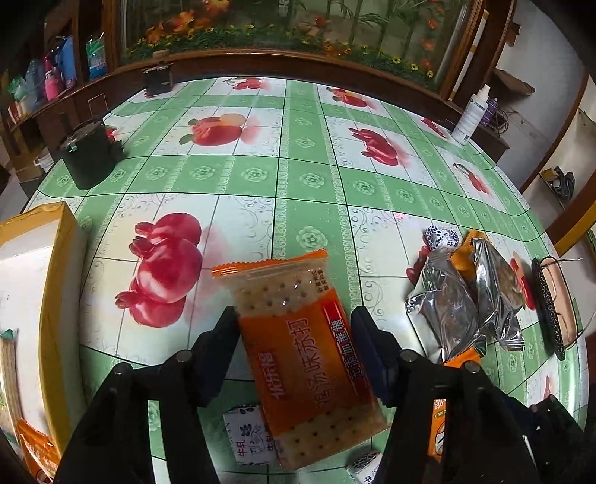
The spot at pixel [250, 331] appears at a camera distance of 4.1 in.
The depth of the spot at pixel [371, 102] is 15.0 in.
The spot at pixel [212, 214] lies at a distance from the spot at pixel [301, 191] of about 3.1 in.
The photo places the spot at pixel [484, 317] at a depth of 4.5 in.
